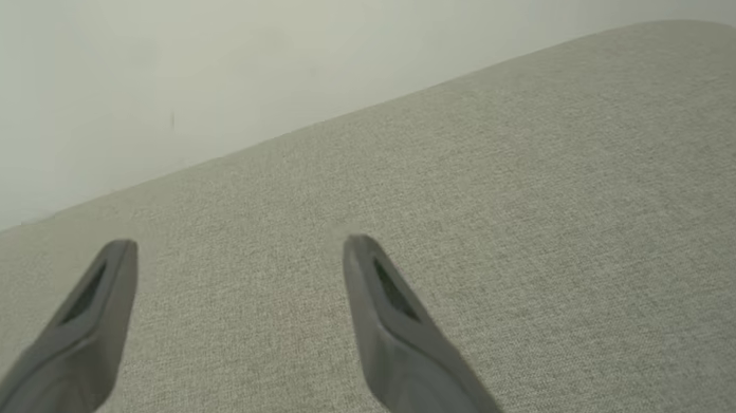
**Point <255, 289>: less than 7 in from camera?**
no

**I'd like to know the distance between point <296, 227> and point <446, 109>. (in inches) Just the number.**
6.7

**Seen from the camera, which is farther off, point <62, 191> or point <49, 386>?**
point <62, 191>

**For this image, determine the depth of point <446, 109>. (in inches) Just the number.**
16.8

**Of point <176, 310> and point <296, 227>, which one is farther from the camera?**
point <296, 227>

